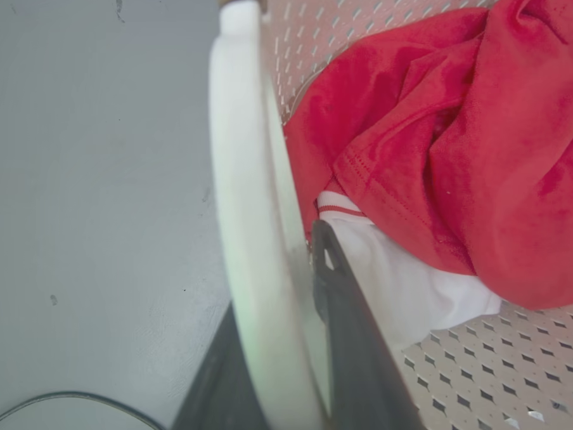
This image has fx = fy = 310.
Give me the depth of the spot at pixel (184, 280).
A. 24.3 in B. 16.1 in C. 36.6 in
B

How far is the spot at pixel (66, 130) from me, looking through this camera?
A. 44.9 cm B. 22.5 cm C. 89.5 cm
A

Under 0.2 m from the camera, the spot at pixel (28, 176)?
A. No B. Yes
A

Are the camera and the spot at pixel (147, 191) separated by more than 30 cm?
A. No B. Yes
B

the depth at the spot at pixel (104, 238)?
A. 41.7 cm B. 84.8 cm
A

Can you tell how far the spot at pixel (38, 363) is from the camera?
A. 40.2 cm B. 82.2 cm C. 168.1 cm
A

